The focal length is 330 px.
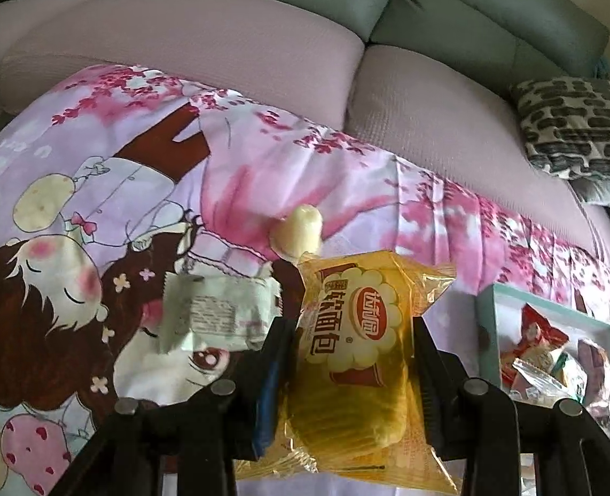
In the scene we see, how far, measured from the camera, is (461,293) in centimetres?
30.1

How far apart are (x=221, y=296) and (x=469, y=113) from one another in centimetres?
59.0

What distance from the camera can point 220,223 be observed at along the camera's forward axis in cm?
27.0

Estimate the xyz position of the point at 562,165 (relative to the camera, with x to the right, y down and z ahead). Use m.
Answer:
(0.519, -0.169, 0.503)

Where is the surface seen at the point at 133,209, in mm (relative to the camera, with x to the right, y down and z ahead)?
(-143, -30, 245)

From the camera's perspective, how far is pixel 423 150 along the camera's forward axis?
0.450m

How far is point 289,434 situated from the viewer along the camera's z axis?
8.9 centimetres

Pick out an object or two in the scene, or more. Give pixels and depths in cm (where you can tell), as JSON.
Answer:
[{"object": "patterned throw pillow", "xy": [598, 131], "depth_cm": 43.8}, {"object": "cartoon-print cloth", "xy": [53, 206]}, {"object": "yellow soft-bread packet", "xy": [358, 349], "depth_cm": 9.5}, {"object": "white crumpled packet", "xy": [219, 308], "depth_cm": 21.6}]

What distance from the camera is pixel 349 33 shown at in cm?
73.6

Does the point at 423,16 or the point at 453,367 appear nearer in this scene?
the point at 453,367

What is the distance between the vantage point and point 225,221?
273 millimetres

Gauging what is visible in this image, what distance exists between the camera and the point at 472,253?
1.101 feet

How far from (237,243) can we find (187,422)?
208 mm

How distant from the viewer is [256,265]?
0.262 m

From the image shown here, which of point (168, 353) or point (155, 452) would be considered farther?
point (168, 353)

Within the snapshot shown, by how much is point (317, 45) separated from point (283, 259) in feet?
1.735

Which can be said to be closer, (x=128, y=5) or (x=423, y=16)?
(x=128, y=5)

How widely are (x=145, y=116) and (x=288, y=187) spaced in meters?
0.181
